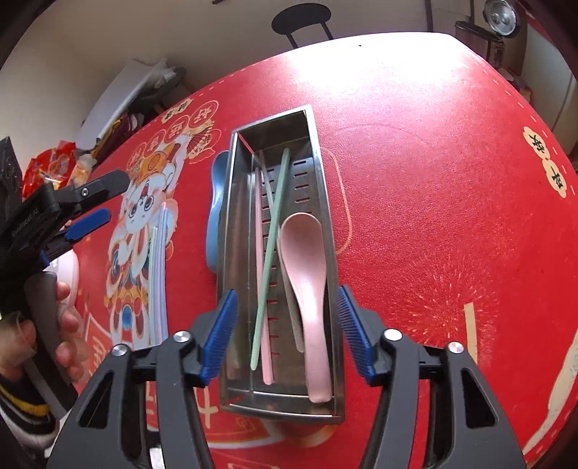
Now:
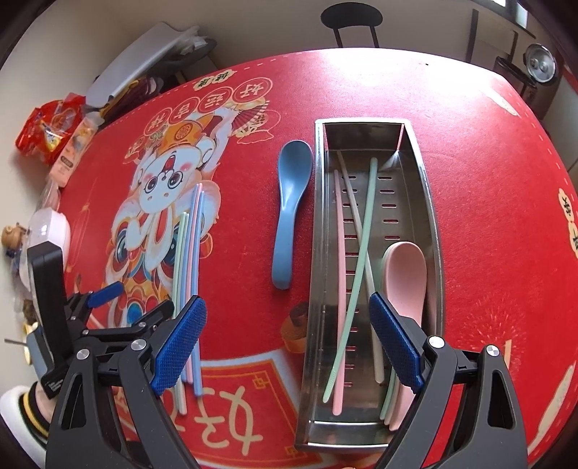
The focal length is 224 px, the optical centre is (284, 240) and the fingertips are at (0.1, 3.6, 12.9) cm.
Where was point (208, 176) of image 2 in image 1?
[170, 195]
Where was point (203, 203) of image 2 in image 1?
[166, 217]
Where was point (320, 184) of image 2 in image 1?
[229, 183]
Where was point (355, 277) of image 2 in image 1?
[266, 255]
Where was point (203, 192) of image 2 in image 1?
[166, 209]
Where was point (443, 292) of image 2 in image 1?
[336, 253]
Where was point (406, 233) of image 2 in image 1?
[317, 207]
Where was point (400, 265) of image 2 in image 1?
[294, 236]
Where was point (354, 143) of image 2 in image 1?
[276, 139]
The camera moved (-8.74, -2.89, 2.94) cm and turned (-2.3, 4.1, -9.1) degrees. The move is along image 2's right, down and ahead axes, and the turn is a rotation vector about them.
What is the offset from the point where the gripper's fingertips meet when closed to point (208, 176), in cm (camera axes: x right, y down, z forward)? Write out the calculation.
In image 1: (170, 195)
Lens distortion: too large to triangulate
Depth by eye ≈ 26.2 cm
Right of the camera ≈ -9.6 cm
Down from the camera ≈ -8.0 cm
From the fingertips = (right, down, depth) - fingertips = (-9.6, -8.0, 26.2) - (0.1, 3.6, 12.9) = (-9.7, -11.6, 13.3) cm
If I closed now, would that point be between the fingertips? no
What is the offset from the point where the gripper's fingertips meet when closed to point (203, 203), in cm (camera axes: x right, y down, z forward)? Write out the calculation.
In image 1: (166, 217)
Lens distortion: too large to triangulate
Depth by eye ≈ 24.7 cm
Right of the camera ≈ -9.5 cm
Down from the camera ≈ -4.2 cm
From the fingertips = (right, down, depth) - fingertips = (-9.5, -4.2, 24.7) - (0.1, 3.6, 12.9) = (-9.6, -7.8, 11.8) cm
If I closed now, would that point be between the fingertips? no
